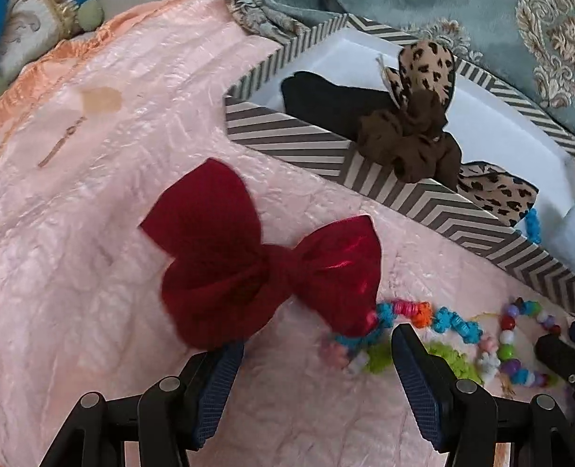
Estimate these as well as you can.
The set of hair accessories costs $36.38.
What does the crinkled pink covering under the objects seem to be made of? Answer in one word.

Fabric

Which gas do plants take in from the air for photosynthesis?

Plants take in carbon dioxide for photosynthesis.

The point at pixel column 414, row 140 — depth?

Around 12.5 cm.

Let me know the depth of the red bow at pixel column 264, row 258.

11.6 cm, roughly.

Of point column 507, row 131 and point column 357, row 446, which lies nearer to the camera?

Closer: point column 357, row 446

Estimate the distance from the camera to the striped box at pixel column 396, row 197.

Estimated at 15.3 cm.

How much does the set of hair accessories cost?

The set costs $36.38.

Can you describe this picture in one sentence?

A dark red bow, some colourful beaded pieces and a striped box holding more bows sit on a crinkled pink cloth, with dark gripper fingers at the bottom edge.

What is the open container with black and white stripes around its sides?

It looks like a box with a white inside, holding bows.

